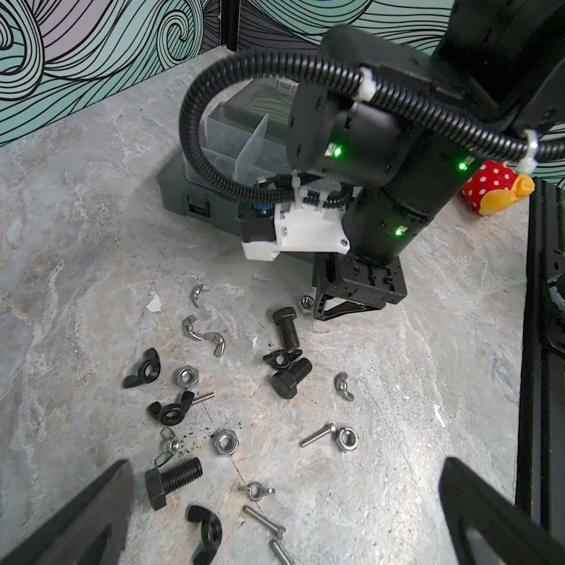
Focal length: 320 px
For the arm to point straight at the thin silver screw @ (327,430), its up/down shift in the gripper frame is 158mm down.
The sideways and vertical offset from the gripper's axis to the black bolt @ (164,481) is 96mm left and 147mm down.
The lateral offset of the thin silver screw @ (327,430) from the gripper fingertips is 36mm right.
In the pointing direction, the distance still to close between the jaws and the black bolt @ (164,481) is 93mm.
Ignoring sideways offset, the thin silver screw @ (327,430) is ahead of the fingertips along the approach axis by 147mm.
